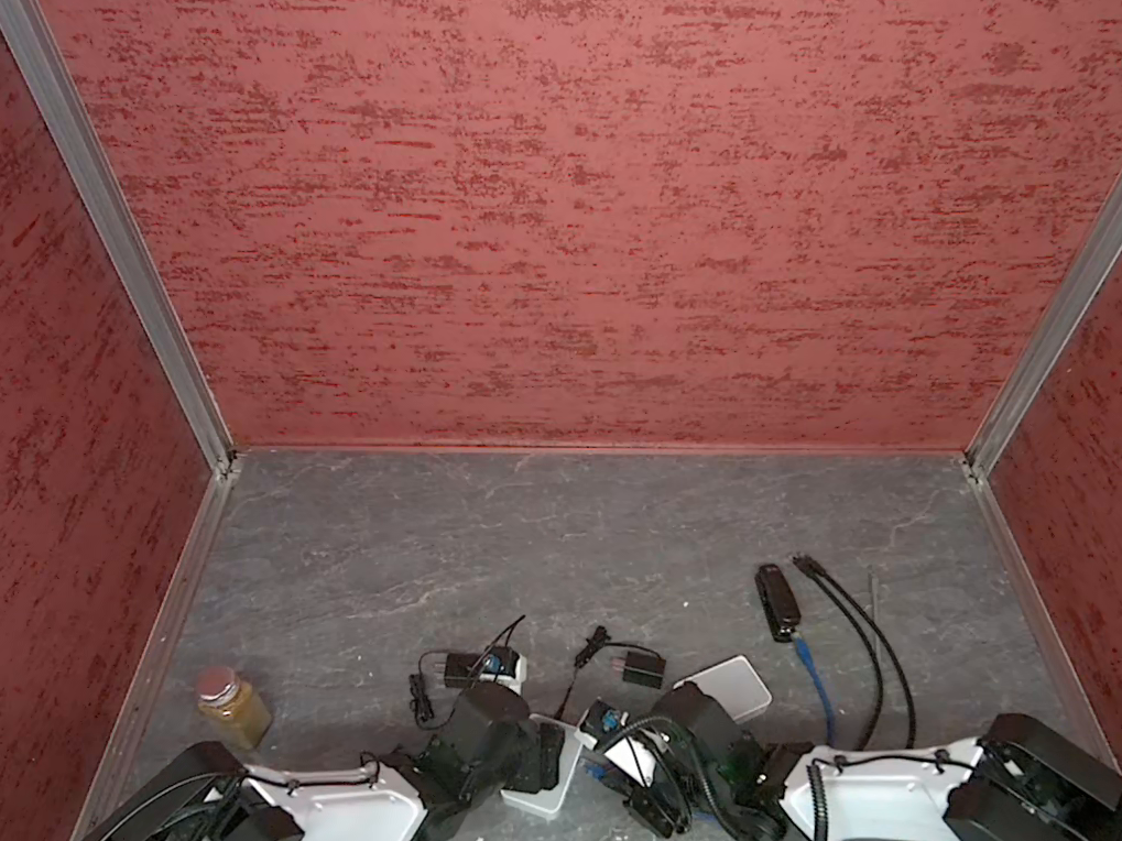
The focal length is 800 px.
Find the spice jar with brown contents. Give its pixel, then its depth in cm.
(237, 707), 86.6 cm
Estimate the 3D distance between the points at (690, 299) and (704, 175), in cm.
16.9
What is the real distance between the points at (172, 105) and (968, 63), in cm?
85.7
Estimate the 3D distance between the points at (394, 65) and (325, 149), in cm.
13.0
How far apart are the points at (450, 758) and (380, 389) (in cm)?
64.8
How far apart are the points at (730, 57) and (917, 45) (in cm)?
19.2
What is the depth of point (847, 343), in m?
1.12
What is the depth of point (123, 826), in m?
0.44
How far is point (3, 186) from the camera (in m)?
0.80
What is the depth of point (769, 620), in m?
1.04
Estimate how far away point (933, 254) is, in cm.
101.2
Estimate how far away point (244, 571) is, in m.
1.10
